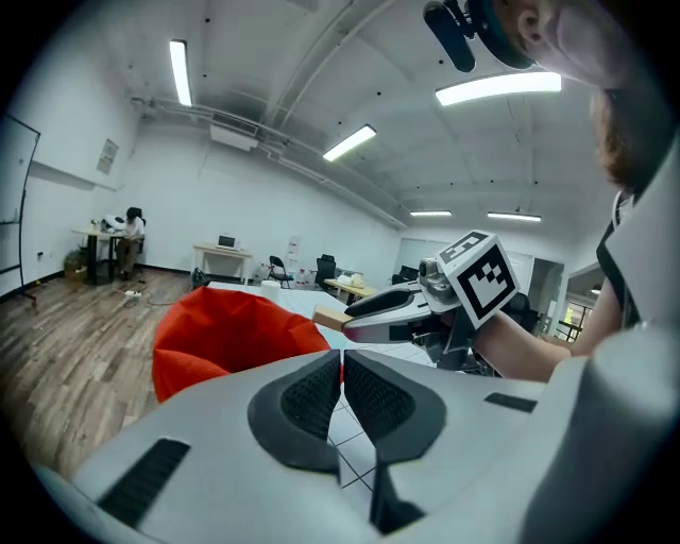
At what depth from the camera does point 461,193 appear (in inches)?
140.20

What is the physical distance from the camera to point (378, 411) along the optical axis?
0.225 feet

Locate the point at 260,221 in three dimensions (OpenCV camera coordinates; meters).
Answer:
(-1.761, -1.100, 3.232)

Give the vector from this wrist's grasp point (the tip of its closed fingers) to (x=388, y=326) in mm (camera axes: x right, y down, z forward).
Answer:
(40, 3, 45)

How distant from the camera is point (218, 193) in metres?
2.628

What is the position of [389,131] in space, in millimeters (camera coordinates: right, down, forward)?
(980, -2853, 2572)

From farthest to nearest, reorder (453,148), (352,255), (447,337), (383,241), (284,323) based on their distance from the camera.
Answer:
(383,241)
(352,255)
(453,148)
(284,323)
(447,337)

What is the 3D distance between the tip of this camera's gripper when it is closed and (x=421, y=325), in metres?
0.087

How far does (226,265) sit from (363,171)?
4.296 m

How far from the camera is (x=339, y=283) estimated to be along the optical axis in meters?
2.082

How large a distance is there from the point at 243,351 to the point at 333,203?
4459 mm

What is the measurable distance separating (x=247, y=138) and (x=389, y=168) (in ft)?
11.427

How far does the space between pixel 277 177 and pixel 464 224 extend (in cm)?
538.3

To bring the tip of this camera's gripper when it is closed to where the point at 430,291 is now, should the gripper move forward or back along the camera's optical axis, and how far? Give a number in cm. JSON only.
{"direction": "forward", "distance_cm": 5.5}

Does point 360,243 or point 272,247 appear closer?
point 272,247

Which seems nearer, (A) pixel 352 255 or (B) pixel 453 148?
(B) pixel 453 148

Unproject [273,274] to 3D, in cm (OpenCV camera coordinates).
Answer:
(-135.9, 6.4, 309.3)

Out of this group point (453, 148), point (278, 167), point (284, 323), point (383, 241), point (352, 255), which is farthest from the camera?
point (383, 241)

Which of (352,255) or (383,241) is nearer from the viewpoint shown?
(352,255)

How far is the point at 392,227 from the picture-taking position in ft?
18.588

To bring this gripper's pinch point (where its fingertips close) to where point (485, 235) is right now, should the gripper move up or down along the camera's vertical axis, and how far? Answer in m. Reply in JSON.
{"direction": "up", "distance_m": 0.089}

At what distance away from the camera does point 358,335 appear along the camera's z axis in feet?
0.545

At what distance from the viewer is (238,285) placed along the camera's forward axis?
0.885 metres

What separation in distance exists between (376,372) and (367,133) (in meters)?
2.652

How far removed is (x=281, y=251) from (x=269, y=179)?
168.9 centimetres

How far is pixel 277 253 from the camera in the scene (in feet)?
11.705

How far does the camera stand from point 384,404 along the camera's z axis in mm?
67
